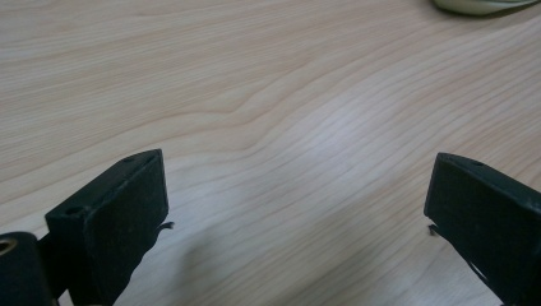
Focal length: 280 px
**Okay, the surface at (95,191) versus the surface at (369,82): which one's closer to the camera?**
surface at (95,191)

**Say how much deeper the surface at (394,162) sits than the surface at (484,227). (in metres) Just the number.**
0.063

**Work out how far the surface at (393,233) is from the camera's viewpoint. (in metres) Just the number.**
0.115

